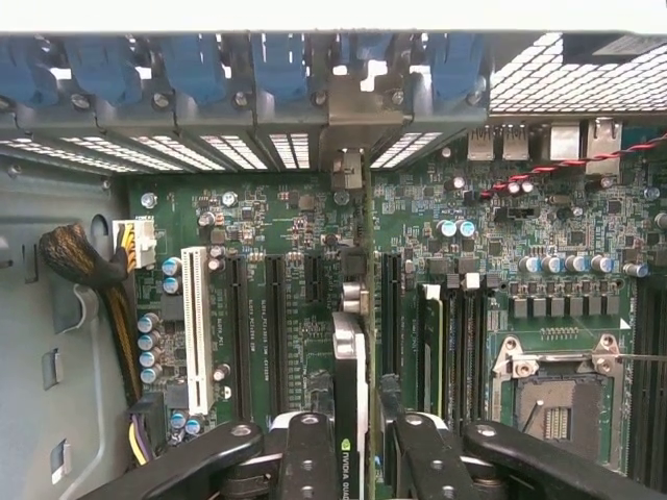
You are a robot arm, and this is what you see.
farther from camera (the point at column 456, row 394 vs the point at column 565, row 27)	the point at column 456, row 394
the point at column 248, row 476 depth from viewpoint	9 cm
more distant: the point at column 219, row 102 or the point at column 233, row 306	the point at column 233, row 306
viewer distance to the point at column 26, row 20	6 cm
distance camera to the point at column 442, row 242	22 cm
